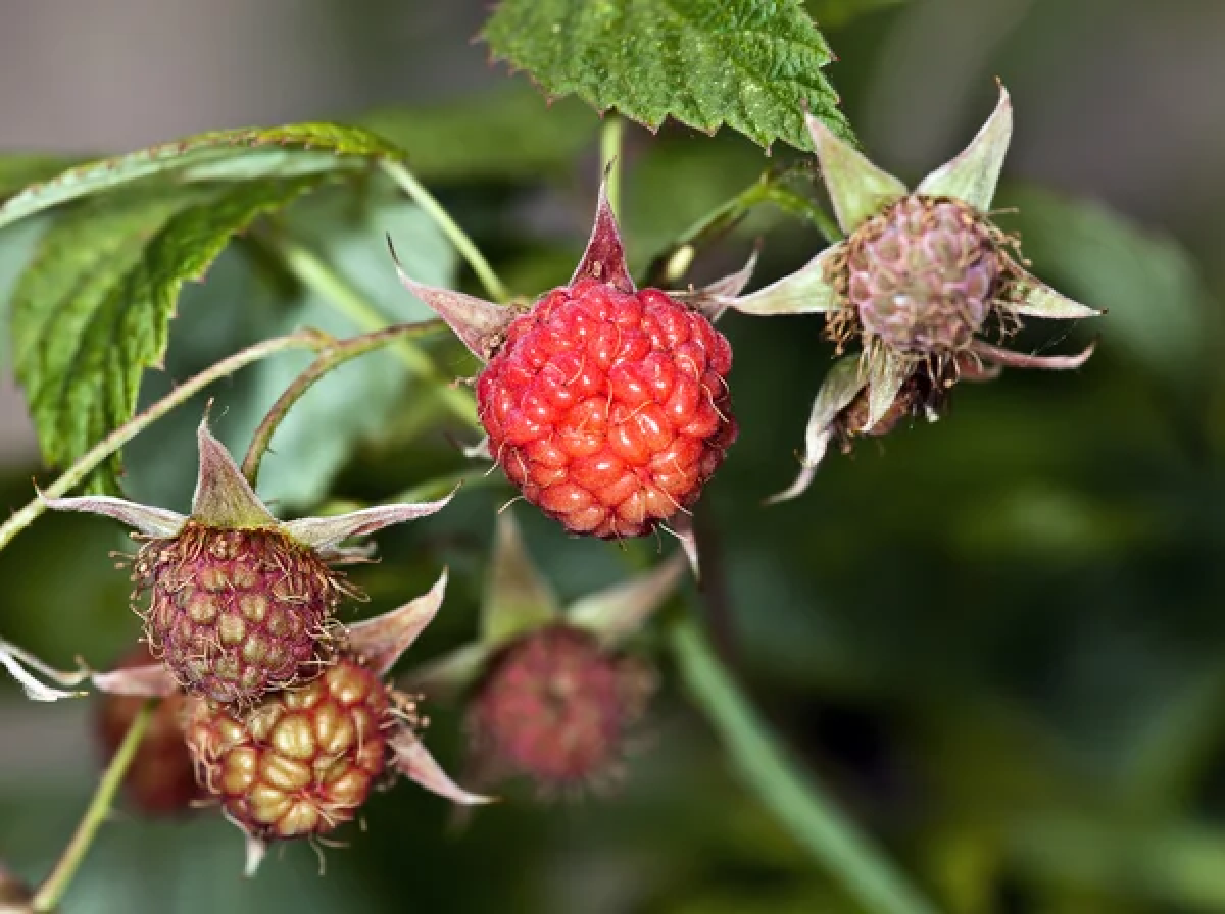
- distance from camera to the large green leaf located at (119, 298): 17.6 centimetres
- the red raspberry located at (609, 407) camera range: 14.6 centimetres
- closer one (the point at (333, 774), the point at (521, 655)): The point at (333, 774)
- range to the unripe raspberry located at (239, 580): 14.9 centimetres
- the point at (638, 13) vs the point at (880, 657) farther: The point at (880, 657)
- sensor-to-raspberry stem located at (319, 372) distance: 15.5 centimetres
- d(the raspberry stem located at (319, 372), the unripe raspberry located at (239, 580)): 1.5 centimetres
